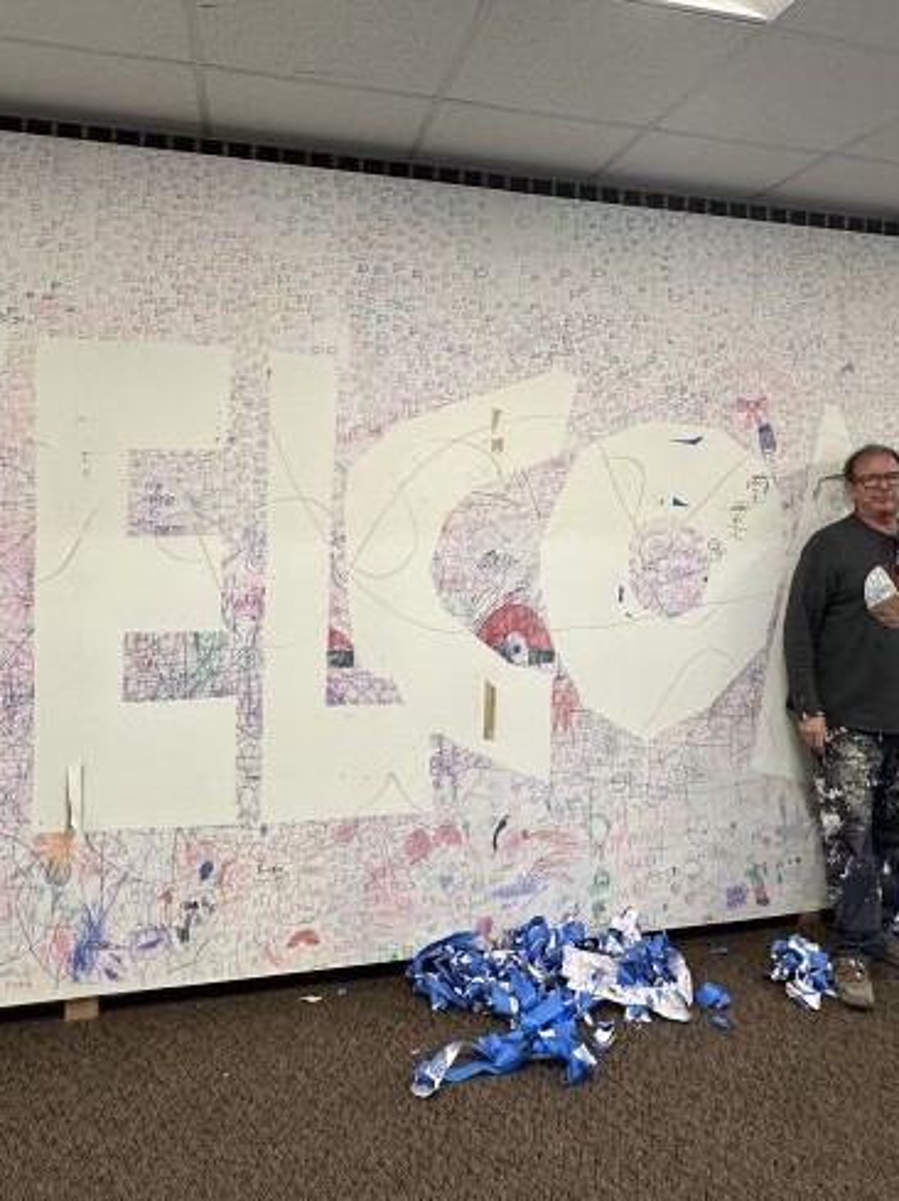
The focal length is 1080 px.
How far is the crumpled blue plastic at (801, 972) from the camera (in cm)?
301.2
